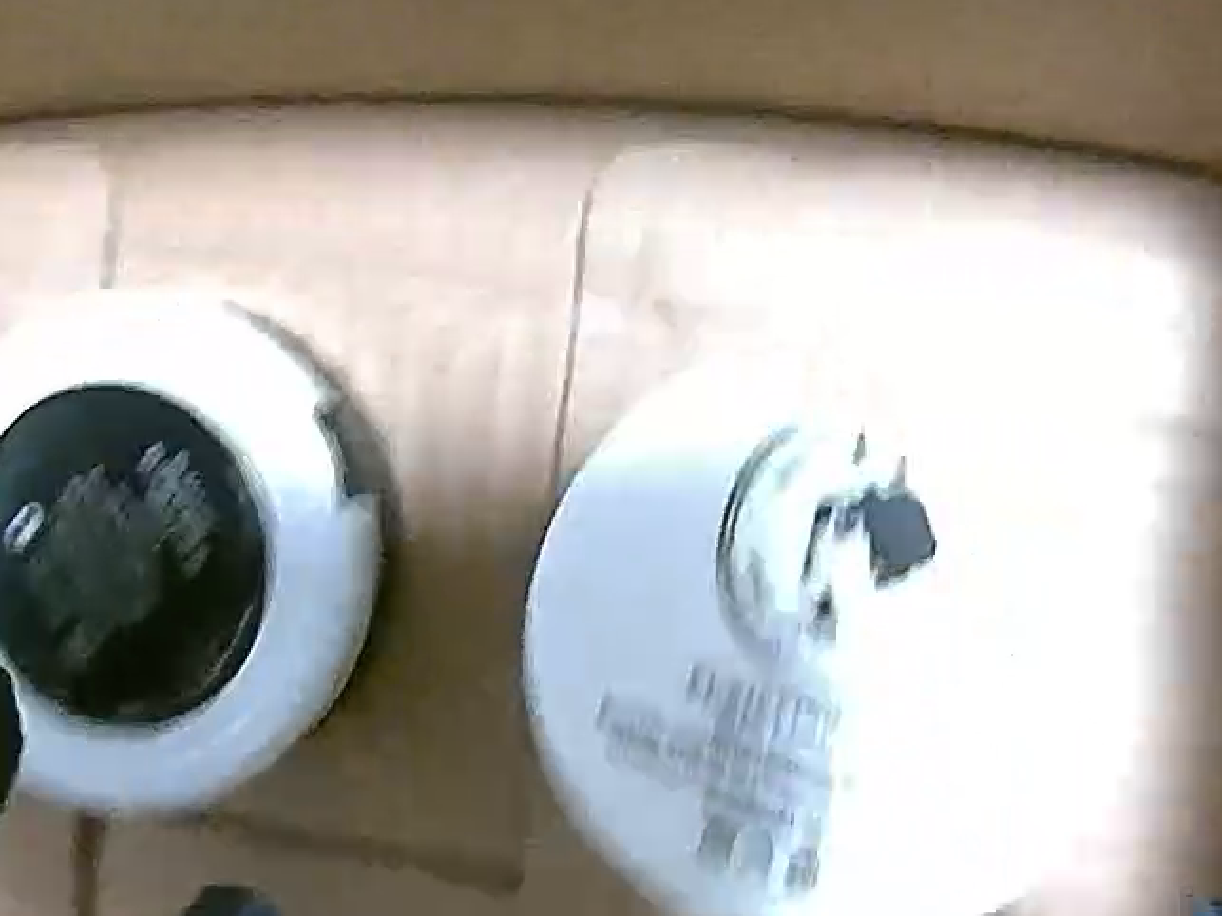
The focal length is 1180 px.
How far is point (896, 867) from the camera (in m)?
0.126
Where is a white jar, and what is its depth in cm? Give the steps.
Pixel: (791, 667)
Edge pixels: (523, 684), (1005, 647)
Span in pixels = sqrt((1005 - 523)**2 + (684 - 647)**2) = 483 px
Physical span ~ 5.2 cm
Distance = focal length * physical span / span in pixels = 1180 * 5.2 / 483 = 12.7 cm
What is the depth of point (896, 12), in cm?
12.0
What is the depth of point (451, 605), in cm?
17.1
